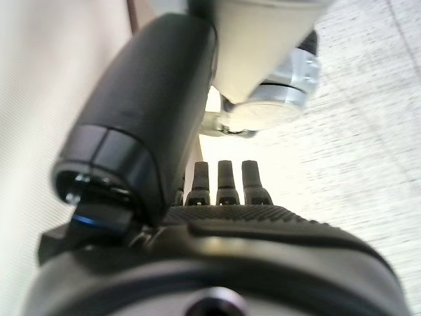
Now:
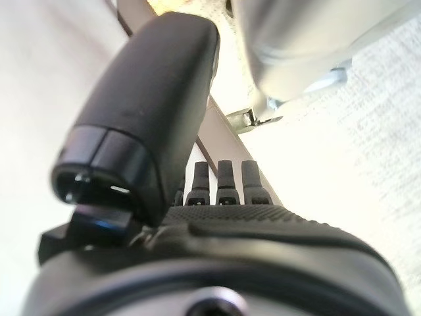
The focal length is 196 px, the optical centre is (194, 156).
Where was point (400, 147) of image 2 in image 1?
[349, 209]
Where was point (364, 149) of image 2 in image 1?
[315, 198]
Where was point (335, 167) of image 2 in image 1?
[283, 205]
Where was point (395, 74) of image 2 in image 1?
[370, 139]
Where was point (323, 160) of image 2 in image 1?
[275, 194]
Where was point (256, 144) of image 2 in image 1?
[221, 154]
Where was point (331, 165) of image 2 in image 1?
[280, 201]
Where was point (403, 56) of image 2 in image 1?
[384, 125]
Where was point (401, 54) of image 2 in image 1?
[383, 123]
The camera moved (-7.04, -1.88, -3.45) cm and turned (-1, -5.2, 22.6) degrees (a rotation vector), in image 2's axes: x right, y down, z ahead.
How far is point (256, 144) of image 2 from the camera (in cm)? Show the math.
In image 1: (221, 154)
Lens distortion: small
Corrected for the turn = (221, 154) rotated by (1, 5.2, -22.6) degrees = (235, 137)
Disparity in x = 235 - 256 = -21 px
Pixels from centre = 235 - 194 = 41 px
Depth = (focal length · move right - pixels from centre · move ahead) / disparity = (196 · (-7.04) - 41 · (-3.45)) / (-21) = (-1379.84 - (-141.45)) / (-21) = -1238.39 / (-21) = 59.0 cm
